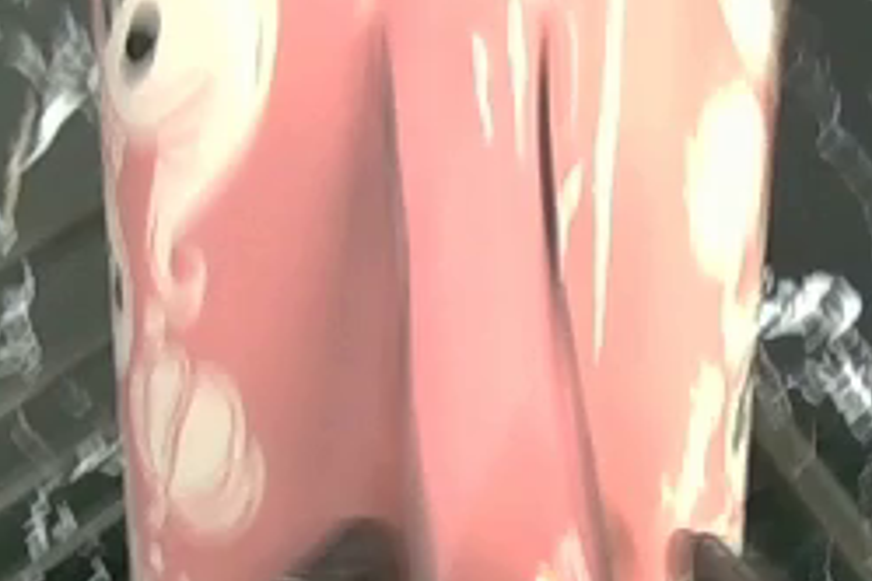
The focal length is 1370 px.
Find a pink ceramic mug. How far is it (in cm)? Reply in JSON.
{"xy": [436, 57], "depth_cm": 13.0}
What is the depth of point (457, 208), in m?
0.124
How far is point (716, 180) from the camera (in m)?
0.150
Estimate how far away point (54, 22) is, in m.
0.333
